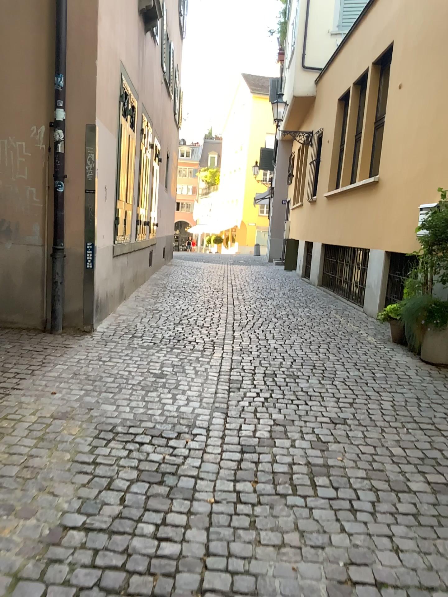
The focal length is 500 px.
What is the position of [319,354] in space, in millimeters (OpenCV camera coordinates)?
(937, 607, 4836)

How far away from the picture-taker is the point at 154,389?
362cm

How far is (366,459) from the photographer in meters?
2.72

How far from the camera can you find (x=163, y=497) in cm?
224

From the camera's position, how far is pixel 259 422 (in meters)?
3.18

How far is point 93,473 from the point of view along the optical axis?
2.39 m

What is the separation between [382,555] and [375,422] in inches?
55.8

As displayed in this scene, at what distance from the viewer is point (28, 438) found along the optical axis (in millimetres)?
2691

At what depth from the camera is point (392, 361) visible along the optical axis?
4797 mm

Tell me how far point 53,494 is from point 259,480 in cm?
96

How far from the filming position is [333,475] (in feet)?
8.27

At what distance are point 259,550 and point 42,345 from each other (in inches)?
124

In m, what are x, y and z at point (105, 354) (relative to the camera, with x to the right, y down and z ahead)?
(-1.03, 0.54, 4.34)

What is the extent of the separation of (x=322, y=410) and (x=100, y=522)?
185 cm

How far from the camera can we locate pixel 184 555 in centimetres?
186

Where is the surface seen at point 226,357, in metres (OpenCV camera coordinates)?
(0.03, 0.60, 4.59)

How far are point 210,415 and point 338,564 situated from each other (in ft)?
4.93
